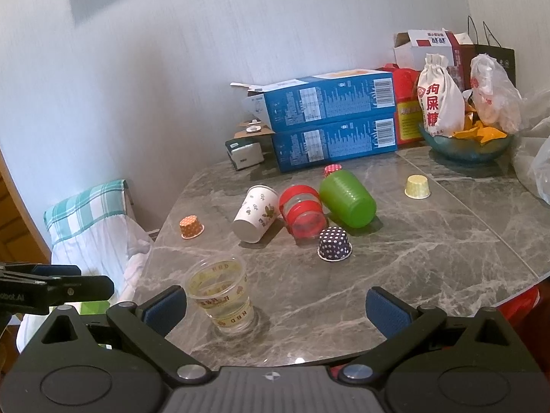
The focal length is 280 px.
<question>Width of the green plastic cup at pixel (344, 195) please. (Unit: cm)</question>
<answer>My estimate is 6.4 cm.</answer>
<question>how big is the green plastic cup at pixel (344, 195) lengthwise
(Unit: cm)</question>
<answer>It comes to about 9.9 cm.</answer>
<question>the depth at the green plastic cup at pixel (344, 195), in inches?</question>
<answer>It's about 16.5 in away.</answer>
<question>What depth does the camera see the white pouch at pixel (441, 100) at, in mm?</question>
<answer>484 mm or so.</answer>
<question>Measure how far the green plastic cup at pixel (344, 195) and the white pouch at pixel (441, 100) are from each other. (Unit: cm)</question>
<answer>My estimate is 33.1 cm.</answer>
